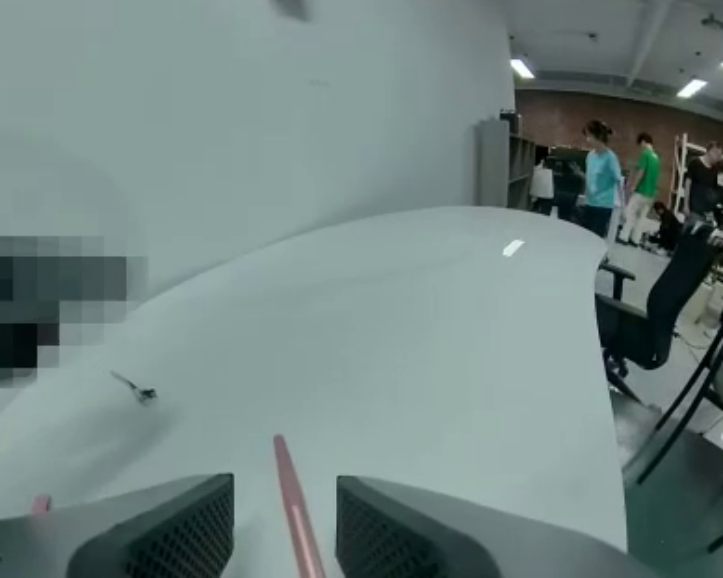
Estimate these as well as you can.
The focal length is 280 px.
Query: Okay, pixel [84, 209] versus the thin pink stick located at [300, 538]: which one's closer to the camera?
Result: thin pink stick located at [300, 538]
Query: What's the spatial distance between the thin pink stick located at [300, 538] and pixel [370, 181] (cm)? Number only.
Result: 77.1
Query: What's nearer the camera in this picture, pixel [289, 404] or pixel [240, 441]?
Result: pixel [240, 441]
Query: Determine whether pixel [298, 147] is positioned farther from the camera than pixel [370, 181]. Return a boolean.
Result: False
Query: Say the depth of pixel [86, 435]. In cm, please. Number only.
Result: 13.8
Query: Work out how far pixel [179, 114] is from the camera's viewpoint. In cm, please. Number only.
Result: 36.3
